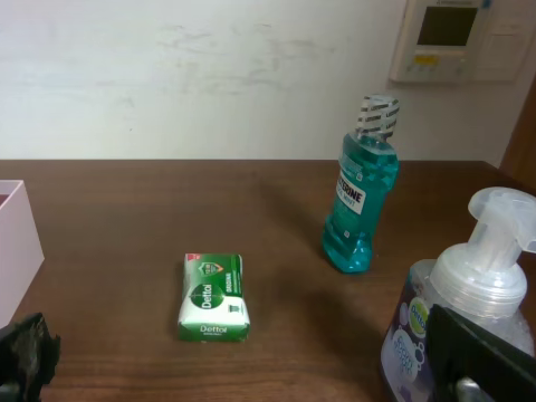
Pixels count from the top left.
<question>If the teal mouthwash bottle seen at [369, 160] slid straight toward the gripper, which way would it move across this image, left or right?</question>
<answer>left</answer>
<question>Which direction, left or right, do you sweep the teal mouthwash bottle seen at [369, 160] to get it closer to the gripper, as the camera sees it?</question>
<answer>left</answer>
<question>Does a tool sliding straight from the green soap packet seen at [212, 319] to the pump bottle seen at [474, 283] move toward the image's right edge?</question>
<answer>yes</answer>
<question>With pixel rows counted downward from the top edge, which has the larger row number, the teal mouthwash bottle seen at [369, 160] or the pump bottle seen at [474, 283]?</question>
<answer>the pump bottle</answer>
<question>Would a leftward swipe starting at the pump bottle seen at [474, 283], as seen by the camera, head toward the green soap packet seen at [212, 319]?</question>
<answer>yes</answer>
